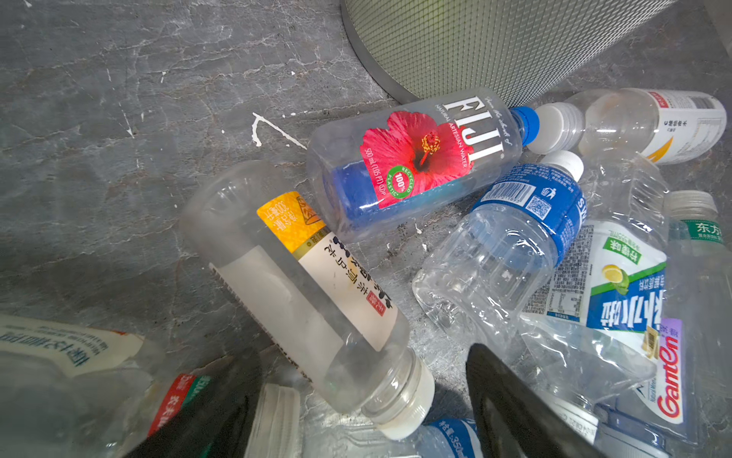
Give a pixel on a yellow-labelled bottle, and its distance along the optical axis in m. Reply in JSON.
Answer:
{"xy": [312, 285], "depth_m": 0.119}

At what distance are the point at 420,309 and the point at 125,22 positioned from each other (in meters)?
0.28

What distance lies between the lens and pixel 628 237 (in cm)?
17.4

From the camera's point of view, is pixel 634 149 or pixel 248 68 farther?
pixel 634 149

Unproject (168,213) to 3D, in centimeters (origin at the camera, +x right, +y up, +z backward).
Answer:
(-12.2, 0.3, -15.9)

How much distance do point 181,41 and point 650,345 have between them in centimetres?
36.6

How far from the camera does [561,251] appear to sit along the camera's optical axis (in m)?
0.16

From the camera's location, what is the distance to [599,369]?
162mm

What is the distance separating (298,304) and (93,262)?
0.13 metres

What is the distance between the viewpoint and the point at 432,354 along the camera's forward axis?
0.600 ft

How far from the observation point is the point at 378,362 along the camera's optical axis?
0.12m

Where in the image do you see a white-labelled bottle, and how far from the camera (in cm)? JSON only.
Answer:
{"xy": [649, 123], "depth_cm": 21.4}

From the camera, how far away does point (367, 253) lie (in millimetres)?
187

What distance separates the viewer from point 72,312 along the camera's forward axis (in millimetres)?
137

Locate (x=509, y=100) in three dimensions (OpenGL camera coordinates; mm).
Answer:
(114, 88, -202)

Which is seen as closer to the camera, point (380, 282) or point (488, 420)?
point (488, 420)

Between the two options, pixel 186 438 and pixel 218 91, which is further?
pixel 218 91

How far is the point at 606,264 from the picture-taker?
6.66 inches

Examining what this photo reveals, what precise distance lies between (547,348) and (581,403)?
0.04 metres

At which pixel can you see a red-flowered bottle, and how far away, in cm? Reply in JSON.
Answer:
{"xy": [415, 159], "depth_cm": 13.8}
